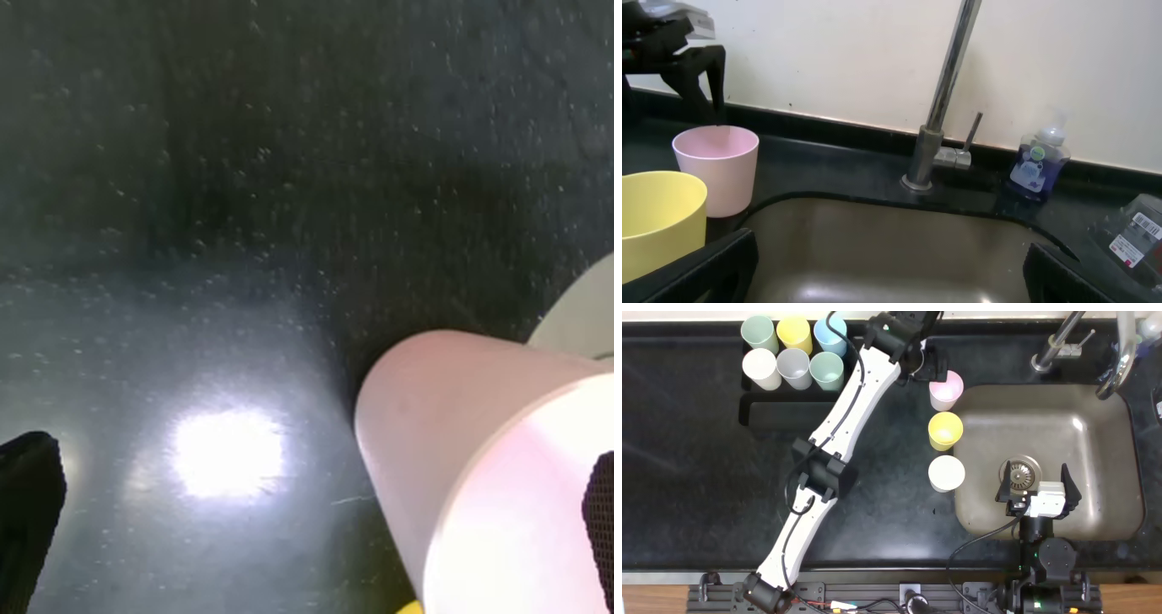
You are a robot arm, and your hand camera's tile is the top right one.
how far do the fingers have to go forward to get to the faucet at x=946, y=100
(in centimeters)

28.8 cm

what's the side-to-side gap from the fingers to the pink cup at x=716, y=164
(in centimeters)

Left 16.7 cm

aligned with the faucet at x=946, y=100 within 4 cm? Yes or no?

No

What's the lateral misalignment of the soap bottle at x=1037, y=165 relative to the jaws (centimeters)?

Right 22.6 cm

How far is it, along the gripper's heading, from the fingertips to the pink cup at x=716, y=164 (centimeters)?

14.7 cm

